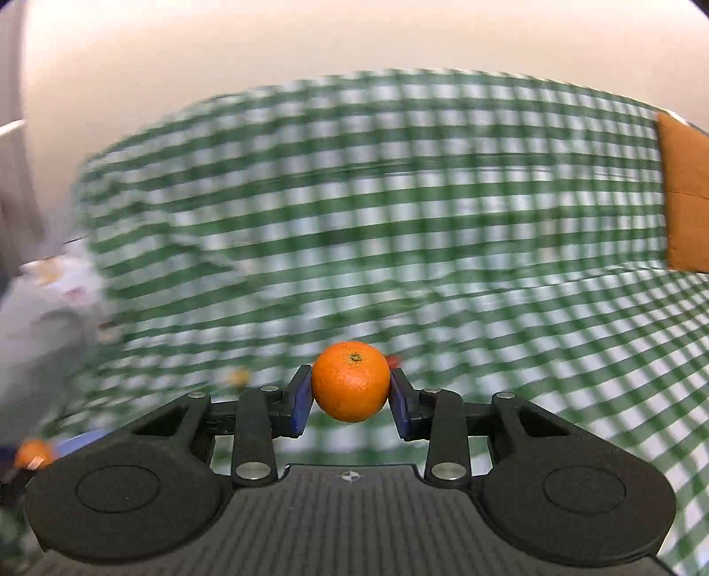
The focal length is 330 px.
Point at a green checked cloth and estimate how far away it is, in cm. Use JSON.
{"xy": [471, 224], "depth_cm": 58.7}
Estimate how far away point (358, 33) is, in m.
0.551
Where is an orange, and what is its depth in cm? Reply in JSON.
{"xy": [350, 375], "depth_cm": 12.8}
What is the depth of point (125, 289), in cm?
59.5
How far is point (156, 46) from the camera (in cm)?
54.0
